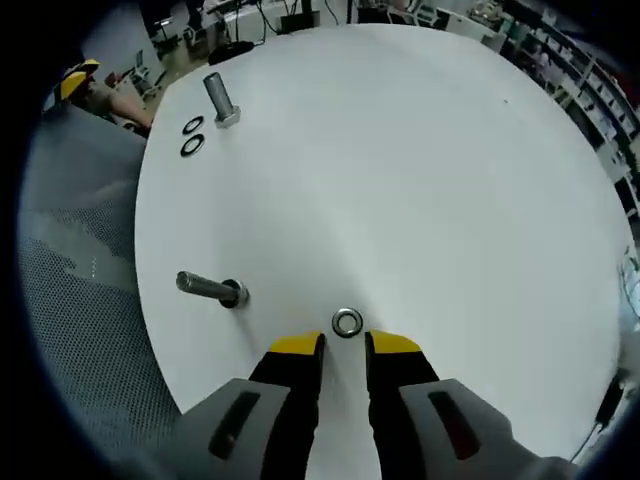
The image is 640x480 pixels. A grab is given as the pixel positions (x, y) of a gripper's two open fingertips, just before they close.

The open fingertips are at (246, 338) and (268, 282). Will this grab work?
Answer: No

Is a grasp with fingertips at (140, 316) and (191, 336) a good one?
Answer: No

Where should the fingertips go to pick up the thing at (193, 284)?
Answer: [[213, 324], [218, 255]]

